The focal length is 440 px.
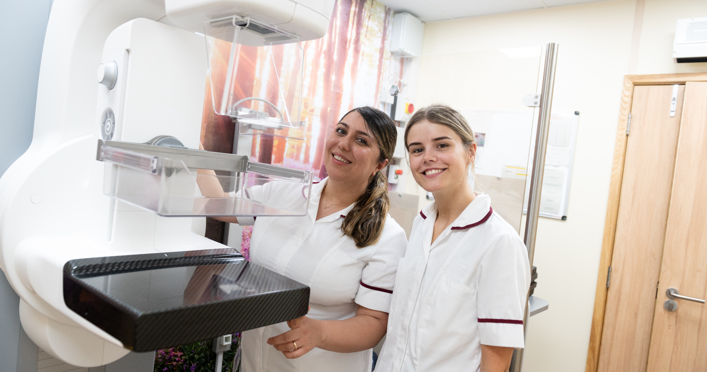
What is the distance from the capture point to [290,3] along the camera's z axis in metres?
0.79

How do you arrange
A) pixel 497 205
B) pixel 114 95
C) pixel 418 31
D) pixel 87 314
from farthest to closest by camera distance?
pixel 418 31
pixel 497 205
pixel 114 95
pixel 87 314

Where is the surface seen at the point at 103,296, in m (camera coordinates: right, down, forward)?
(-0.35, 0.16, 0.62)

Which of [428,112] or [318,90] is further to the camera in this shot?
[318,90]

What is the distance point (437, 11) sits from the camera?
324cm

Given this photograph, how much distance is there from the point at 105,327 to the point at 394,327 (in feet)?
2.58

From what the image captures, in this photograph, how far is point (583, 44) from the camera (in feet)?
9.25

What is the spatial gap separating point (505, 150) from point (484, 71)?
1.26ft

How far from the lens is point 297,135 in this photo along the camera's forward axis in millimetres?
1077

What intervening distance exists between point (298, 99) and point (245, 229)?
4.85ft

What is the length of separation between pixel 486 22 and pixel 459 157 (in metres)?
2.42

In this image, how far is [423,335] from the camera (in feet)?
3.79

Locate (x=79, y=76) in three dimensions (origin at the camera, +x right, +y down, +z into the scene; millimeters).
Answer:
(-654, -260, 1060)

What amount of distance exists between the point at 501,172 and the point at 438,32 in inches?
74.7

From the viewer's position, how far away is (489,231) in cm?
112

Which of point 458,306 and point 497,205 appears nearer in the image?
point 458,306

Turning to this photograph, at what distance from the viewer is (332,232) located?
1342mm

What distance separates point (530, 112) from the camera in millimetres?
1837

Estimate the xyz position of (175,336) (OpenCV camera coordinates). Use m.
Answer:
(-0.24, 0.21, 0.60)

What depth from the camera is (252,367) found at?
139cm

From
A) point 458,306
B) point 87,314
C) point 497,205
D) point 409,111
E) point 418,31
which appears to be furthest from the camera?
point 418,31

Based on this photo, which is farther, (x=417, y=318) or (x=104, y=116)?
(x=417, y=318)

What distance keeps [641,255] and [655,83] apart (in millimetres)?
986
